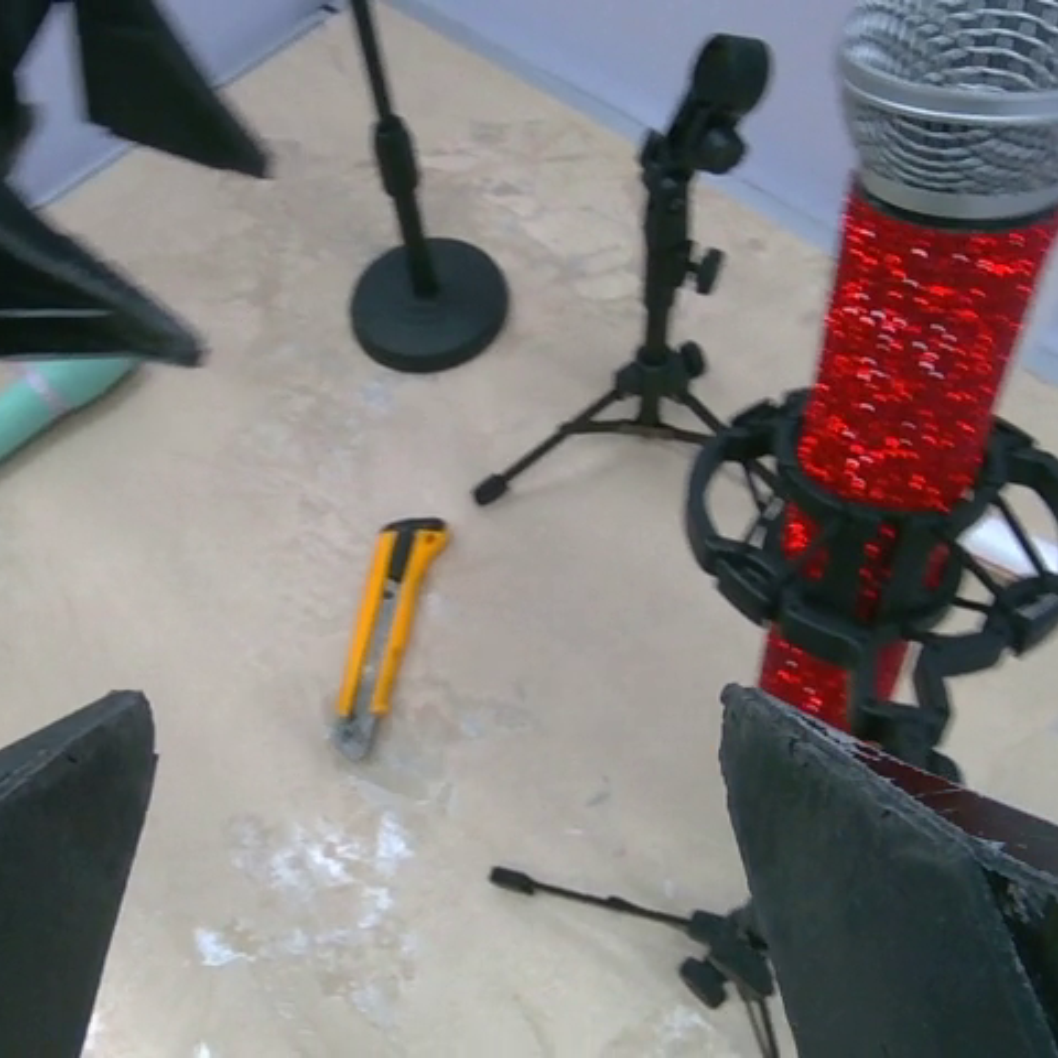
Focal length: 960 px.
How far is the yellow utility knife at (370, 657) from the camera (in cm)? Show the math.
Actual size ≈ 13.7 cm
Endpoints: (339, 747), (420, 519)
Size in pixels = √((420 − 339)² + (747 − 519)²) = 242 px
Depth = focal length × actual size ÷ size in pixels = 960 × 13.7 ÷ 242 = 54.3 cm
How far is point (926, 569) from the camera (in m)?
0.23
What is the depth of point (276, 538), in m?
0.58
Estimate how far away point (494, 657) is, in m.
0.53
